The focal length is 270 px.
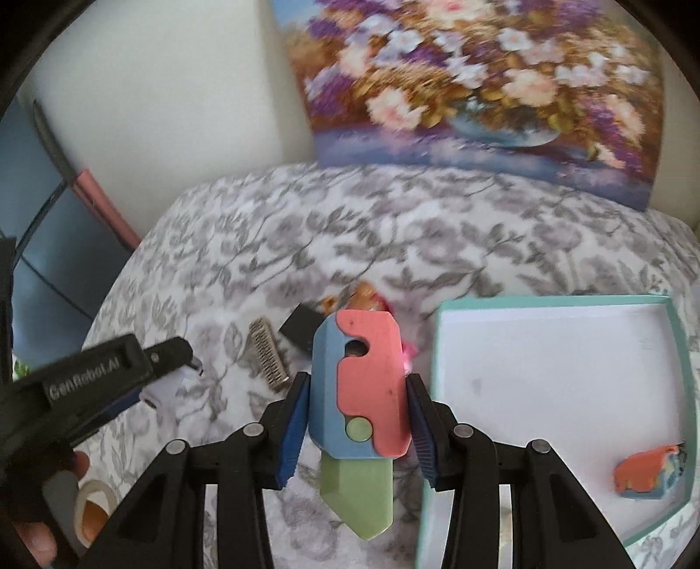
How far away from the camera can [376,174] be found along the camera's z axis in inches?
15.35

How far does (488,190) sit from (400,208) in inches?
5.17

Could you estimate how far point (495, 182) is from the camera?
12.57 inches

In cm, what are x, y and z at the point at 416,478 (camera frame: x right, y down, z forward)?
(4.8, 13.1, 17.4)

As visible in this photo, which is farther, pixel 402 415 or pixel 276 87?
pixel 276 87

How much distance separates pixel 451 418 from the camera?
0.271 ft

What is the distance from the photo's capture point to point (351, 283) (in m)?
0.286

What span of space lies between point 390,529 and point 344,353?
0.160 metres

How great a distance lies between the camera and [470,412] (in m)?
0.188

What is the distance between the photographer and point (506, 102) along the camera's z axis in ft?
0.788

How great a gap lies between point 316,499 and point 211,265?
14.09 inches

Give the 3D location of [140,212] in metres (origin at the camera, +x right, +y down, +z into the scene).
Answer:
(-1.046, -0.465, 0.937)

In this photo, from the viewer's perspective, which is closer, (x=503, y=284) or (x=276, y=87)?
(x=503, y=284)

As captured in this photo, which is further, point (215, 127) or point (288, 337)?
point (215, 127)

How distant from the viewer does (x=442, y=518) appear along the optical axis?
0.148 metres

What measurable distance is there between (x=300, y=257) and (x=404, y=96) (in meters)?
0.282

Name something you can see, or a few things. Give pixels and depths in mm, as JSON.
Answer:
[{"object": "teal box", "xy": [555, 301], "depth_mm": 188}, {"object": "toy knife", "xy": [359, 393], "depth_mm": 104}]

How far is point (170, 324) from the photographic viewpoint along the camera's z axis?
335mm
